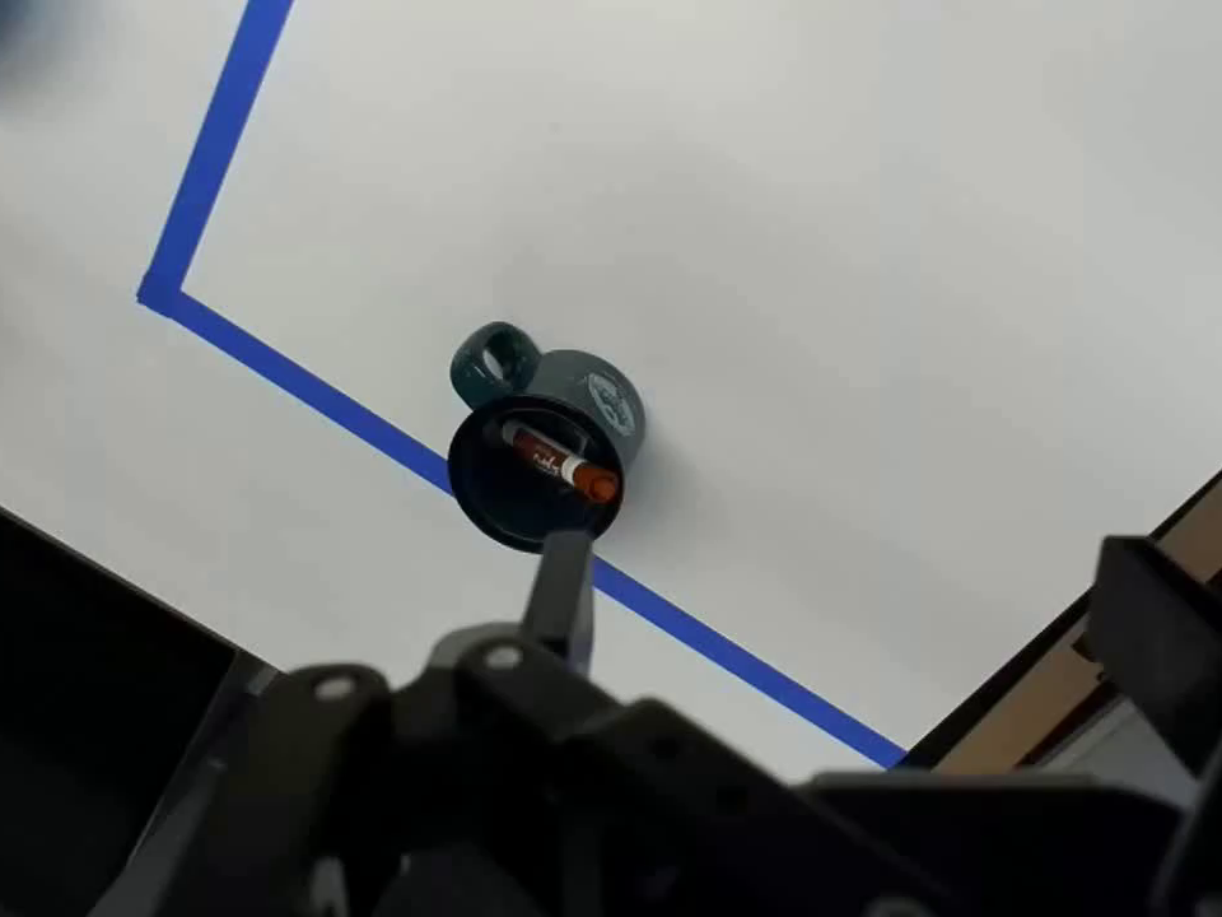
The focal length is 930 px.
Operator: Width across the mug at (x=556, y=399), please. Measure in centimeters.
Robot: 9.7 cm
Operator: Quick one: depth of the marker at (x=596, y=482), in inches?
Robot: 20.4 in
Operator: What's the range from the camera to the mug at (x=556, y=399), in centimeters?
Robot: 52.0 cm
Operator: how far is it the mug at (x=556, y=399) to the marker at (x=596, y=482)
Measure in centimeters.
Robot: 5.1 cm
